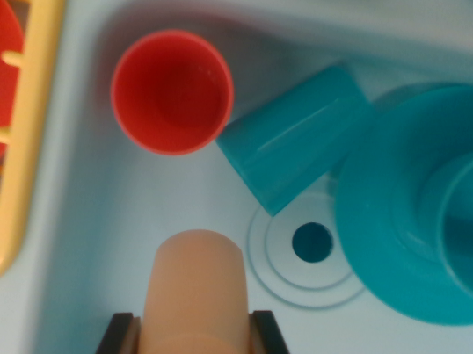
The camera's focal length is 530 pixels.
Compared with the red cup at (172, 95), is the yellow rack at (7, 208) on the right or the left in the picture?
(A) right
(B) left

B

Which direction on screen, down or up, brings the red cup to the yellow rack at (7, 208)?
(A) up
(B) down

B

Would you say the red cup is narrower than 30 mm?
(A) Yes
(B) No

B

